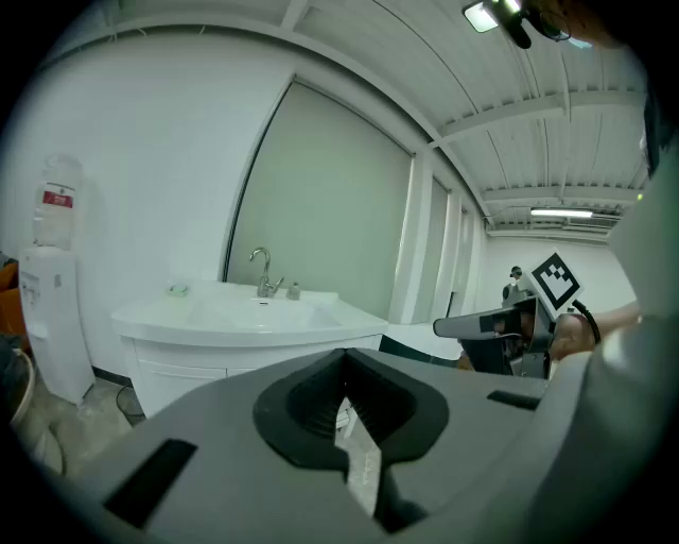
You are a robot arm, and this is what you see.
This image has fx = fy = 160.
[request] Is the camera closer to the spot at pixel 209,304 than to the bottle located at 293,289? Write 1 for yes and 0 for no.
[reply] 1
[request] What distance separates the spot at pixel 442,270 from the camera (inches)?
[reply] about 88.9 inches
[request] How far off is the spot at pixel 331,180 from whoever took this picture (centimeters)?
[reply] about 120.1 centimeters
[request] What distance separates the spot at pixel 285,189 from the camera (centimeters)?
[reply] about 102.3 centimeters
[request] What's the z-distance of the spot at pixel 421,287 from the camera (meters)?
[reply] about 2.031 meters
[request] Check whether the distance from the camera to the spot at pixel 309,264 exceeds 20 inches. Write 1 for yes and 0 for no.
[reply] 1
